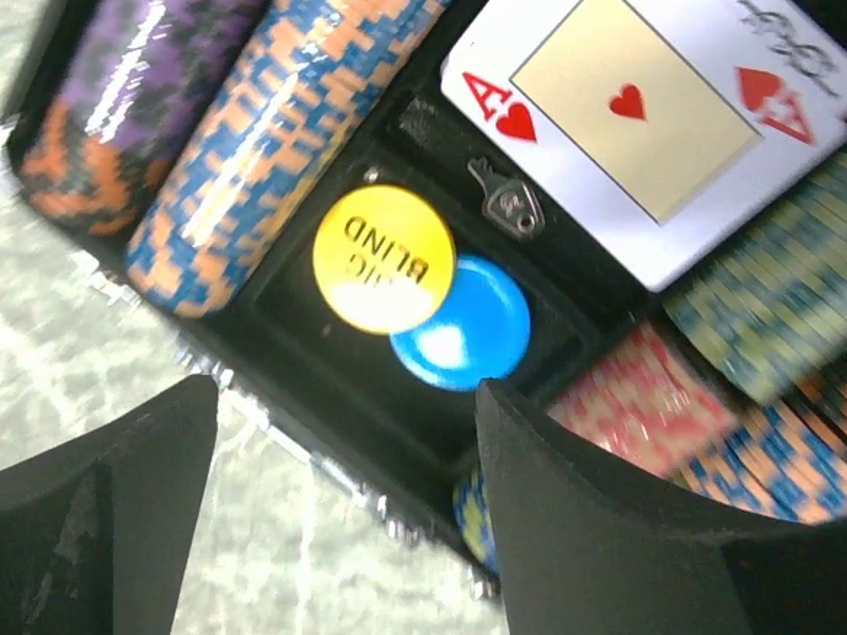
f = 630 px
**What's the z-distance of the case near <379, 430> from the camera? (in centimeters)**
roughly 22.7 cm

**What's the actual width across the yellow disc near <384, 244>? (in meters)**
roughly 0.050 m

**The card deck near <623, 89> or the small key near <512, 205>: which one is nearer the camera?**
the card deck

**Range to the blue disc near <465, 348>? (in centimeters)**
roughly 22.1 cm

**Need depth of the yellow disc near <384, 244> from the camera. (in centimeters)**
roughly 21.1 cm

